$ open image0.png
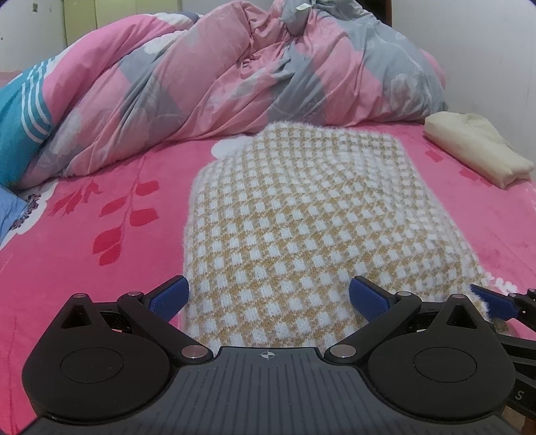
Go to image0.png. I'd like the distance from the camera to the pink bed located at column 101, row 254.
Its depth is about 266 mm.
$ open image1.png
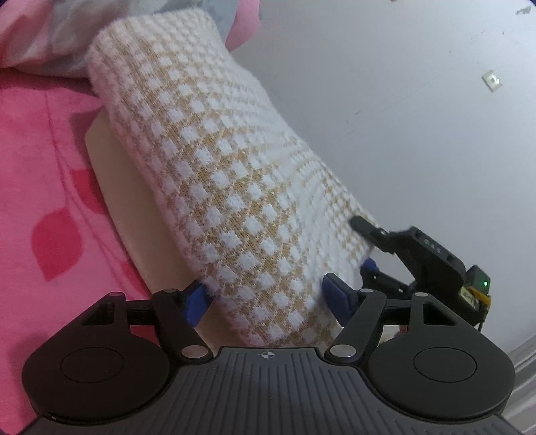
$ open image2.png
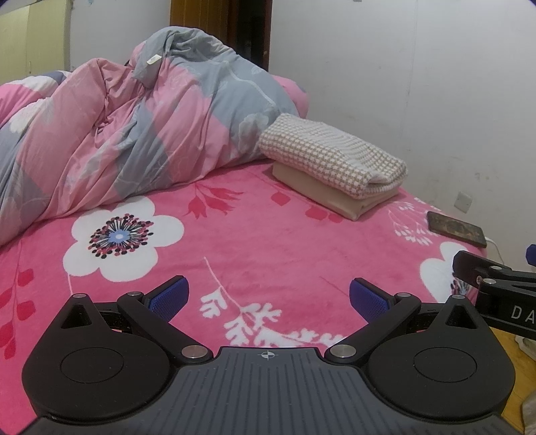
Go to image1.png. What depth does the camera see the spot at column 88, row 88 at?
Somewhere near 200 mm.
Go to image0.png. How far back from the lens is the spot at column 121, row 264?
Its depth is about 252 mm.
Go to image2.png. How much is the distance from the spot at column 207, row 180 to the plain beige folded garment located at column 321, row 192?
It's about 271 mm.
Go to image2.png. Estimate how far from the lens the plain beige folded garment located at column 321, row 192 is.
509 mm or so.
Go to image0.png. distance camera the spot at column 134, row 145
Looks like 460 mm.
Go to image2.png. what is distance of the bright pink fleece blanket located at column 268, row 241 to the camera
Depth: 414 mm.
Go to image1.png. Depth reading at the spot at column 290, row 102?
About 1099 mm.
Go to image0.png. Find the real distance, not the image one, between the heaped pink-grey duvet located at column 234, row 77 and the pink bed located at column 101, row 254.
Best guess: 466 mm.
